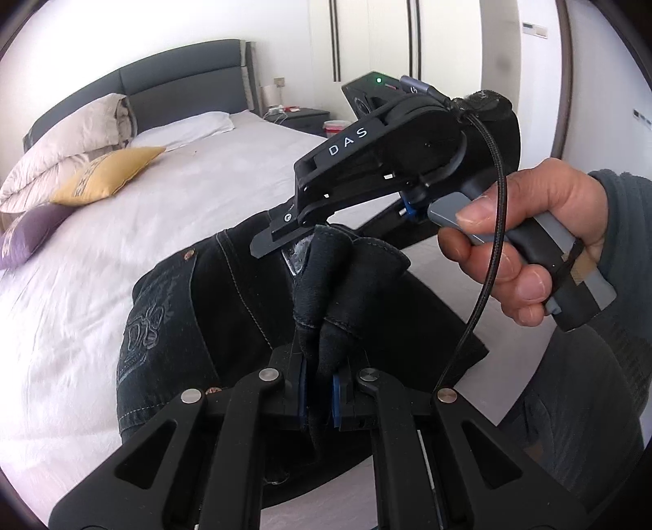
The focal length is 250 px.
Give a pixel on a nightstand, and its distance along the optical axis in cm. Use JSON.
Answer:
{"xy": [302, 116], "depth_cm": 169.3}

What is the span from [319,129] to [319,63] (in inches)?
26.68

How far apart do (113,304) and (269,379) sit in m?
0.399

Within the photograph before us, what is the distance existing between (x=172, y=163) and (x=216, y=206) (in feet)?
1.921

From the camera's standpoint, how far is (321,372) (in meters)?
0.086

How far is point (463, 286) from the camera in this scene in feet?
0.996

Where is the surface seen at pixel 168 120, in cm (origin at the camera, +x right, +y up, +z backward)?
(-107.2, 105.0, -133.5)

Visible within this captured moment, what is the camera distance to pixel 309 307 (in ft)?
0.279

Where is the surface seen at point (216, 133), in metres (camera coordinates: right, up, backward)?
(-0.579, 0.763, -1.205)

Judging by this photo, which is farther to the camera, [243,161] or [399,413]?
[243,161]

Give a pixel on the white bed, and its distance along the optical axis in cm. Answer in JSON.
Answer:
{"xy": [122, 253], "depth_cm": 41.6}

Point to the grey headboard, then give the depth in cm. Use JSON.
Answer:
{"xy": [175, 88], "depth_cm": 125.5}

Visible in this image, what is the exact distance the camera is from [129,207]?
1.895ft

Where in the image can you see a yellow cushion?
(106,173)

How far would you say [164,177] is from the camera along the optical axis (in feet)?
2.394

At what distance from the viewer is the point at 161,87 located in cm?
119.1

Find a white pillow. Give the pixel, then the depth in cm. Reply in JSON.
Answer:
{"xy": [183, 129], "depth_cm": 121.0}

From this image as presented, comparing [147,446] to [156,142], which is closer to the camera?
[147,446]

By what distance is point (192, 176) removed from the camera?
0.692m

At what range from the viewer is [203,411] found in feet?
0.200

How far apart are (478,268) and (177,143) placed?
1.494m

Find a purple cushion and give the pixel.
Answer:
(29,237)

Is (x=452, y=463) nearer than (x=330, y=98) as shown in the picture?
Yes
